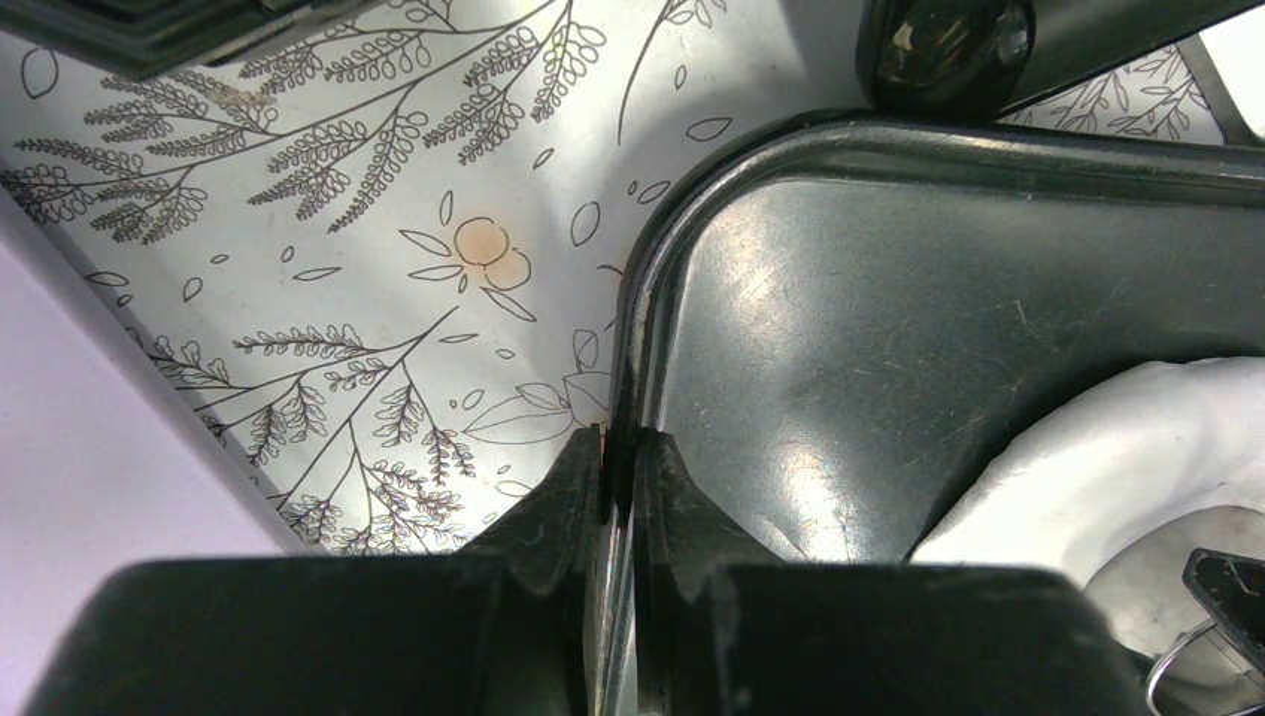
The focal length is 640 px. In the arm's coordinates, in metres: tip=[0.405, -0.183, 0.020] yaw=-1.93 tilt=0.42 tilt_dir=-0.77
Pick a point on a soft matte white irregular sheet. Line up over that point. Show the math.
Soft matte white irregular sheet: at (1144, 455)
Going straight down, the gripper lands at: (620, 426)
Offset right in the picture ≈ 0.138 m
Offset up in the picture ≈ -0.014 m
Picture right, in the arm's axes = (cos(yaw), sin(yaw)) = (cos(-1.93), sin(-1.93)) = (-0.352, -0.936)
Picture up, in the arm's axes = (-sin(yaw), cos(yaw)) = (0.936, -0.352)
Move = offset right · picture right + offset up · picture up = 0.138 · (-0.352, -0.936) + (-0.014) · (0.936, -0.352) = (-0.062, -0.124) m
Goal = tip + move = (0.405, -0.183) + (-0.062, -0.124) = (0.343, -0.307) m
Length of the move = √((-0.062)² + (-0.124)²) = 0.139 m
Already lined up (within 0.02 m)? 0.139 ≥ 0.02, so no
